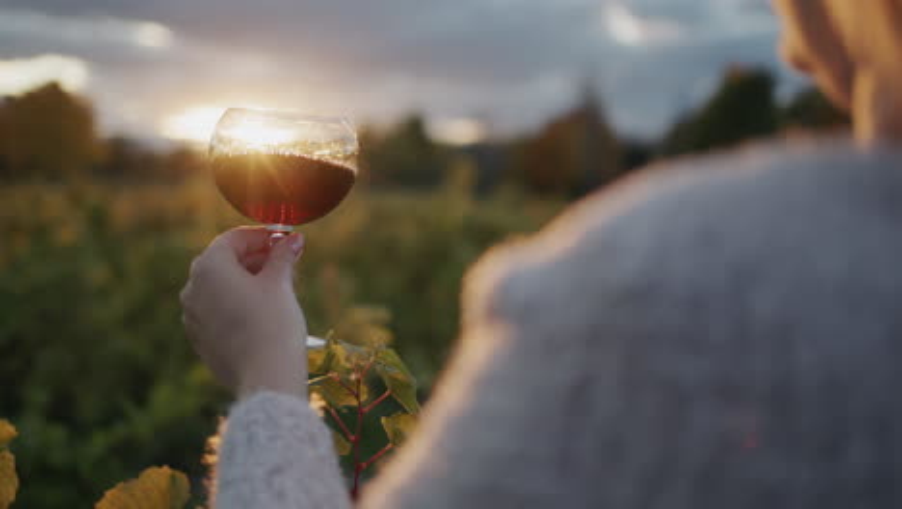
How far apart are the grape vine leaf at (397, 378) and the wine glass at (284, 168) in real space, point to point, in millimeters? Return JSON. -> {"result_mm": 191}
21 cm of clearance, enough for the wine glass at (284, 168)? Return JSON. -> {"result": true}
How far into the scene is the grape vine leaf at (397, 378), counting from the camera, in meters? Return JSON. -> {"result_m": 0.724}
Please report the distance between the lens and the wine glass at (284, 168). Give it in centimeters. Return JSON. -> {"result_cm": 82.1}
